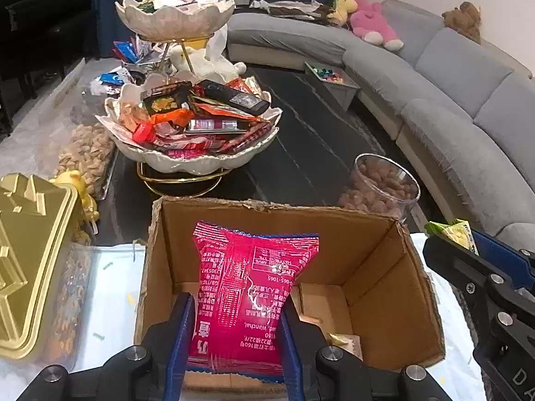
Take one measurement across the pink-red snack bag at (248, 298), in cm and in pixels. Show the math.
Physical size ≈ 5.8 cm
Edges: (239, 372), (256, 235)
Size in the image = √((256 - 239)² + (372 - 235)²) = 138 px
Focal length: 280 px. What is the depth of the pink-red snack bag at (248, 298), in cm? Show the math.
Depth = focal length · physical size / size in the image = 280 · 5.8 / 138 = 11.8 cm
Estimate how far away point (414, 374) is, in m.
0.062
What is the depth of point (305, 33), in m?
1.420
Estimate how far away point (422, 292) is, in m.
0.210
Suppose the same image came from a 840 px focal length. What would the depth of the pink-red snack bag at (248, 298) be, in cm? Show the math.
Depth = focal length · physical size / size in the image = 840 · 5.8 / 138 = 35.3 cm
